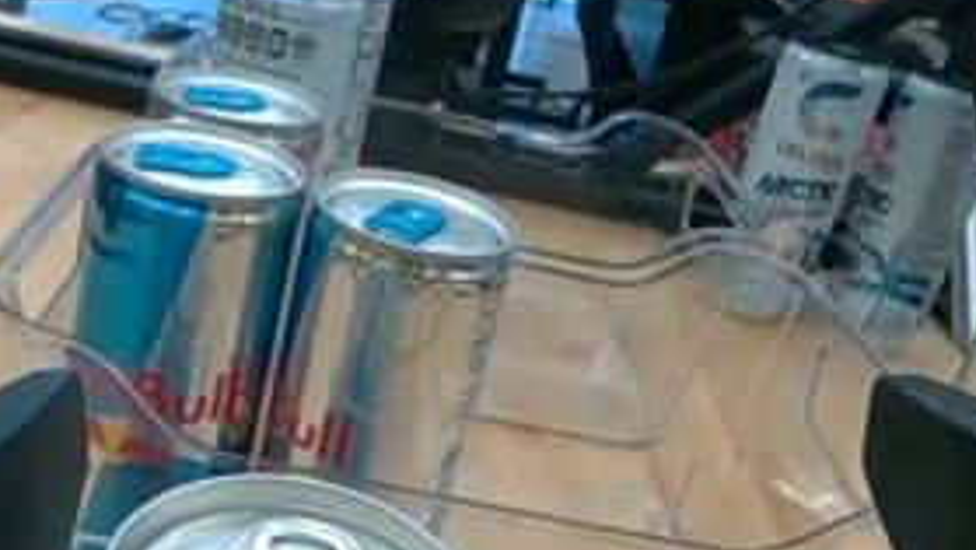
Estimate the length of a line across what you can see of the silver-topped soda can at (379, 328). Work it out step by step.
True size ≈ 5.2 cm
Edges: (291, 308), (489, 353)
Apparent size = √((489 - 291)² + (353 - 308)²) = 203 px
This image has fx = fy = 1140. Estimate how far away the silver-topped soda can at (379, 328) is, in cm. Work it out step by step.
Depth = focal length × true size / apparent size = 1140 × 5.2 / 203 = 29.2 cm
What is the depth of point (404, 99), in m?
0.741
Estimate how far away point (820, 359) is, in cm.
57.7
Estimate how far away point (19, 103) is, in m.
0.696
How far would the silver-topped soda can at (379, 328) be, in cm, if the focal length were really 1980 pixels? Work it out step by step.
Depth = focal length × true size / apparent size = 1980 × 5.2 / 203 = 50.7 cm
